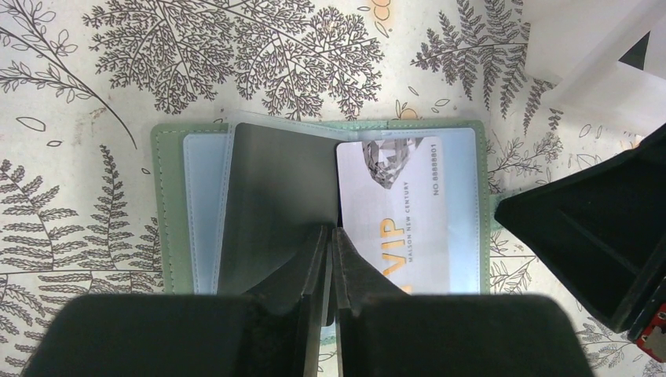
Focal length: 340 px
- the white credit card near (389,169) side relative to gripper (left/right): Right
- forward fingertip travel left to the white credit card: 29 mm
